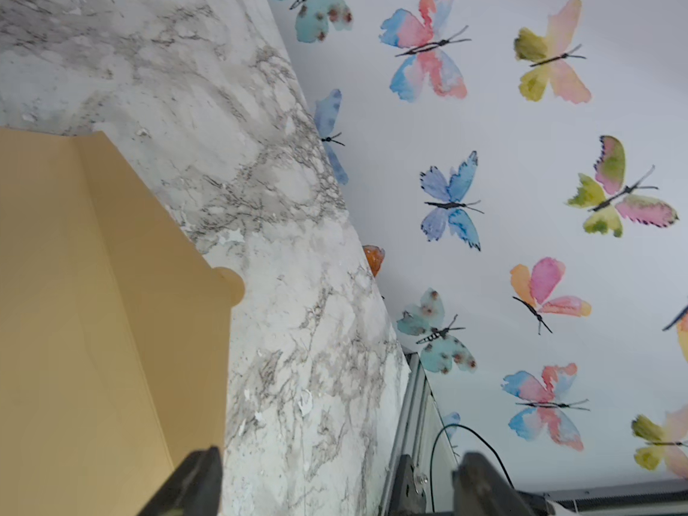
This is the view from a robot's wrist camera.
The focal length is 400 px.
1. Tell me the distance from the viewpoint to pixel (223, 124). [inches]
14.8 inches
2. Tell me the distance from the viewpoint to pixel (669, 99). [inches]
20.4 inches
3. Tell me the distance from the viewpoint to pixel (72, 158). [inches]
8.8 inches
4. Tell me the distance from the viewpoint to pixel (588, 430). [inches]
26.6 inches
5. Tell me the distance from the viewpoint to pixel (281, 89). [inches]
20.6 inches
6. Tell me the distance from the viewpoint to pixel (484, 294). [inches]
26.0 inches
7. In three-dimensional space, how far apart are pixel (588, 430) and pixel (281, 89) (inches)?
27.0 inches
